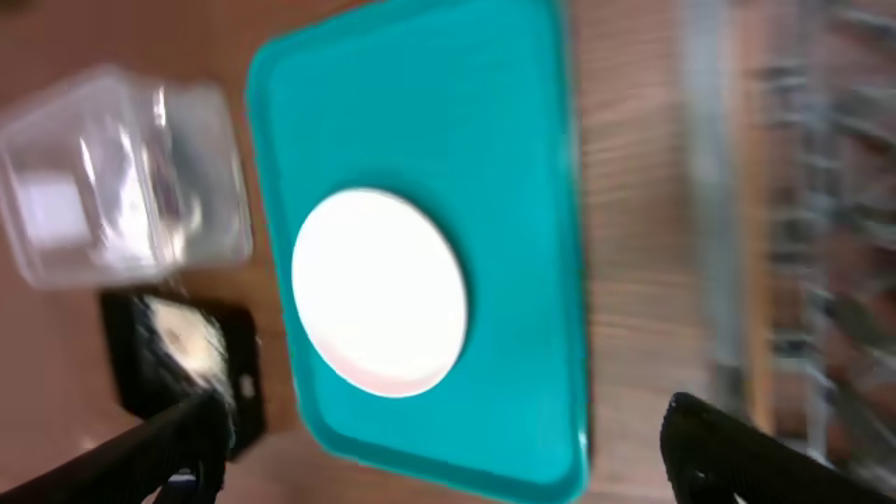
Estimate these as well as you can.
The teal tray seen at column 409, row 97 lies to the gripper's left.
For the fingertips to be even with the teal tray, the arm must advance 31.2 cm.
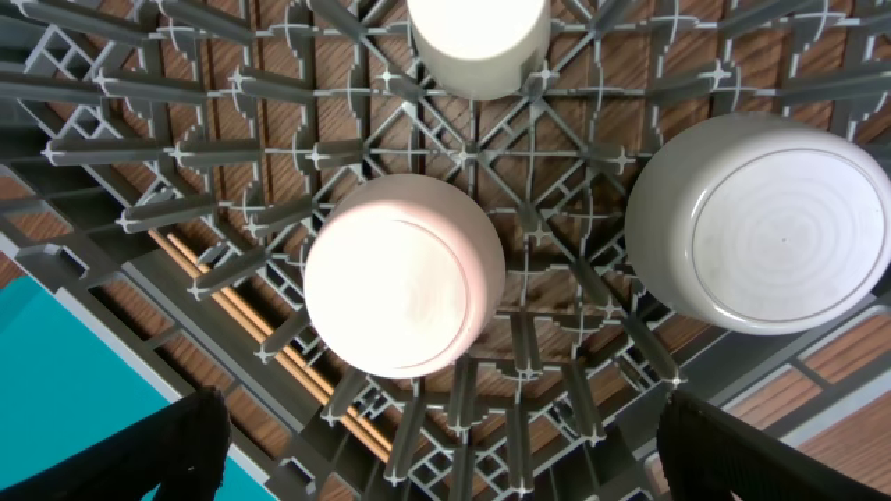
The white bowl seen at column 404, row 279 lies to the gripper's left.
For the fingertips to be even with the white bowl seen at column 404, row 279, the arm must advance 13.2 cm.
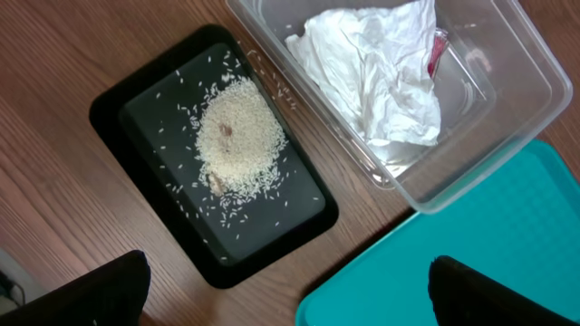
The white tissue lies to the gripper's right.
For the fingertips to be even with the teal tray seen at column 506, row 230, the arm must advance 25.1 cm.
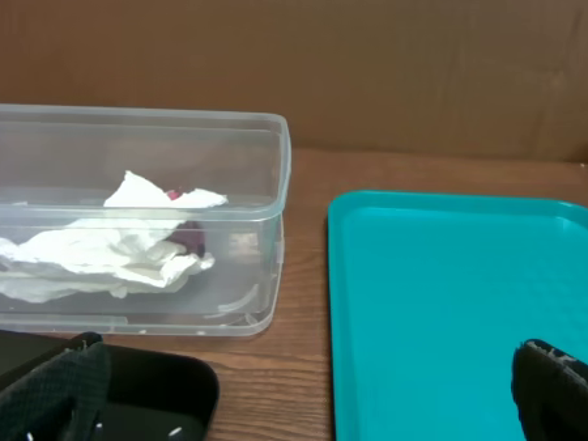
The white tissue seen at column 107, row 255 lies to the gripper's left.
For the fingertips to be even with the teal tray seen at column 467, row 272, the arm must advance 25.0 cm.
